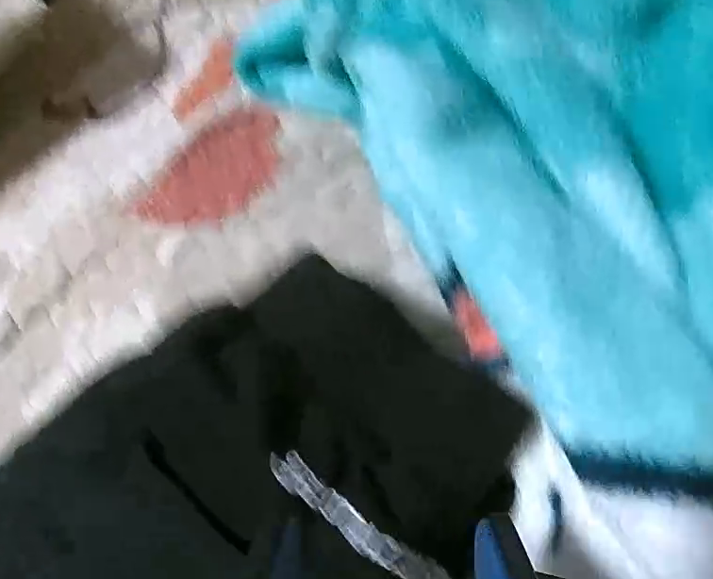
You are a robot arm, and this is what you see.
**Depth estimate for the blanket at 91,283, please. Roughly is fine.**
314 mm.

**need distance the surface at 238,556 to the surface at 92,124
Roughly is fine.**
355 mm.

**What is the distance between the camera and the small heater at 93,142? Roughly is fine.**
Not visible.

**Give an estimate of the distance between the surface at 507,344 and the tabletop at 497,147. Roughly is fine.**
Tabletop not found.

